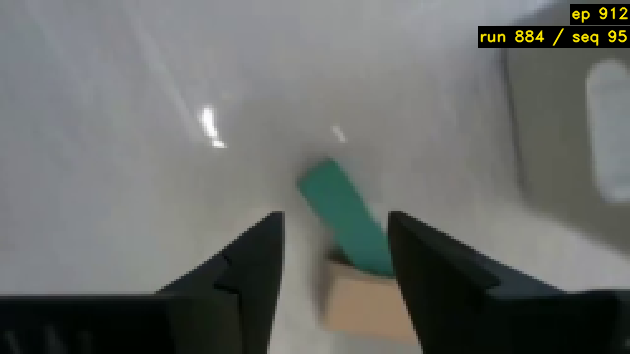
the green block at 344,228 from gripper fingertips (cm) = 6
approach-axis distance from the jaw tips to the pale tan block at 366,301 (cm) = 4
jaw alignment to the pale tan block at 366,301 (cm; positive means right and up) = 2, -6
